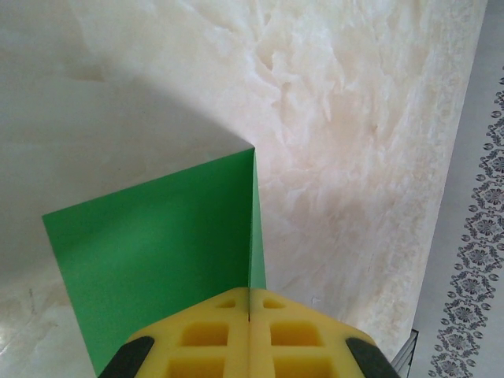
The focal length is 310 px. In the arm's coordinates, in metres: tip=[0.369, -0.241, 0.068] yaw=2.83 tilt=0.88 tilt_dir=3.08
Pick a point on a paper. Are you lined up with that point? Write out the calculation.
Paper: pixel (157, 251)
Spot straight below the gripper: (153, 254)
Offset right in the image ≈ 0.002 m
Offset up in the image ≈ 0.001 m
Image right, in the arm's axes = (cos(yaw), sin(yaw)) = (cos(2.83), sin(2.83)) = (-0.952, 0.307)
Image up, in the arm's axes = (-sin(yaw), cos(yaw)) = (-0.307, -0.952)
Move = offset right × image right + offset up × image up = 0.002 × (-0.952, 0.307) + 0.001 × (-0.307, -0.952) = (-0.002, 0.000) m
Goal = tip + move = (0.369, -0.241) + (-0.002, 0.000) = (0.367, -0.241) m
Distance to move = √((-0.002)² + 0.000²) = 0.002 m
Lined up (within 0.02 m)? 0.002 < 0.02, so yes
